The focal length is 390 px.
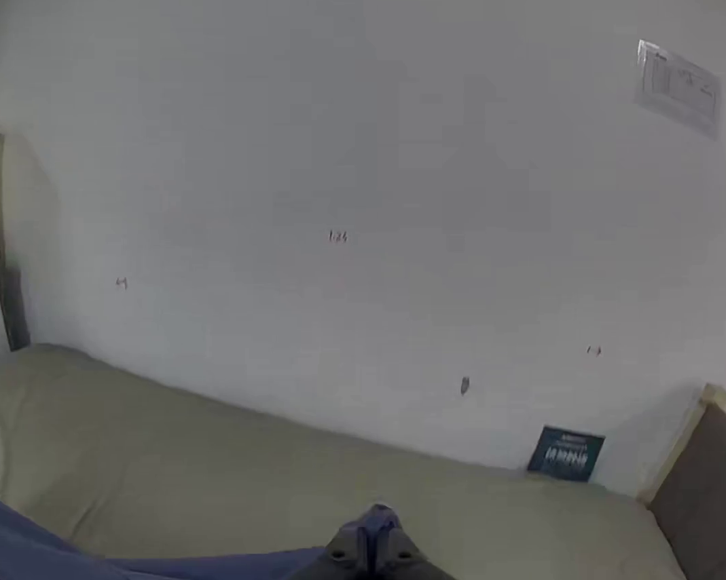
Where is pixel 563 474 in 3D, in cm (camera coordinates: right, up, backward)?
(51.6, -45.2, -81.5)

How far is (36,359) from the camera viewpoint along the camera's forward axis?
950 millimetres

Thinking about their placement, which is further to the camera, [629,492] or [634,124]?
[629,492]

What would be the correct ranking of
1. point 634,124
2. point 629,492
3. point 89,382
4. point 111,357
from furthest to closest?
point 111,357 → point 89,382 → point 629,492 → point 634,124

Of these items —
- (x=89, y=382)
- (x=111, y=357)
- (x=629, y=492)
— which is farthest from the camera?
(x=111, y=357)

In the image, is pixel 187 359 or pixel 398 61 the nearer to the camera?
pixel 398 61

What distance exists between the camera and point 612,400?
0.765 metres

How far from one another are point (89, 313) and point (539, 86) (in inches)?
53.17

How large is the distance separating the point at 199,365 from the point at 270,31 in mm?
851

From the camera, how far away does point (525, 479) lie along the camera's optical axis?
0.785m

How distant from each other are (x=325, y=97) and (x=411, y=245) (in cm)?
36.5

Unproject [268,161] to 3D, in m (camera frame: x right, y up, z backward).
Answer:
(-0.205, 0.287, -0.817)

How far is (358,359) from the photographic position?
87.7 cm

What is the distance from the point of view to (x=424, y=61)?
706 millimetres

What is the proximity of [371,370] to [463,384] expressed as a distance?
216 mm

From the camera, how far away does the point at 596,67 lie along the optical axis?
2.064 feet

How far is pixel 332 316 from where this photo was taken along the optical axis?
2.841 ft

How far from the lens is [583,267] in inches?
28.67

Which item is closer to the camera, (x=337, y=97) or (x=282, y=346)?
(x=337, y=97)

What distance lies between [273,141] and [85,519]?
83.6cm

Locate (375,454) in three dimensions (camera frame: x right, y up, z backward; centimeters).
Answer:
(2.9, -37.8, -83.1)

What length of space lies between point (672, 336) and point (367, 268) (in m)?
0.723

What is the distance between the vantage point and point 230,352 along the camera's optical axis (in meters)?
0.942
